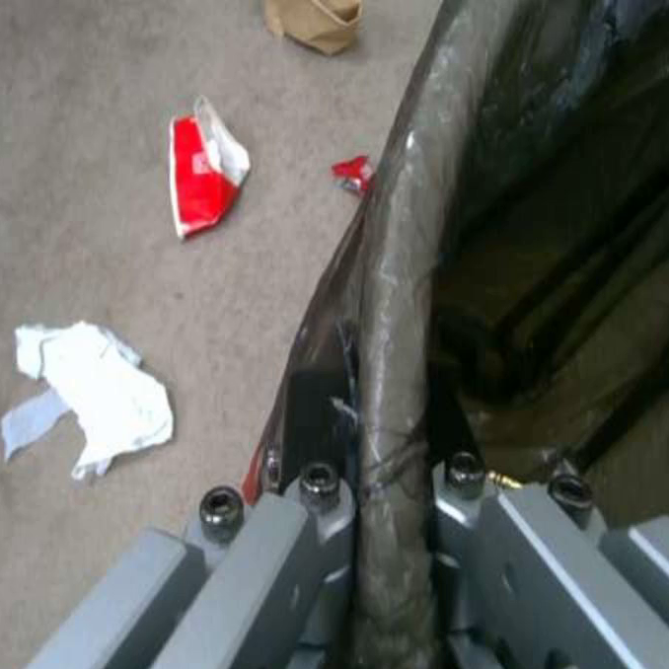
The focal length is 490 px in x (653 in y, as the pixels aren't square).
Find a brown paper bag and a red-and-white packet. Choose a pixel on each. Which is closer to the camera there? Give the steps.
Brown paper bag: at (324, 31), depth ≈ 70.5 cm
Red-and-white packet: at (208, 159), depth ≈ 62.1 cm
Depths: 62.1 < 70.5
Closer: red-and-white packet
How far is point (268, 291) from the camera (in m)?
0.58
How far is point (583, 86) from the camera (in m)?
0.16
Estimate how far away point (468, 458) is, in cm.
10.9
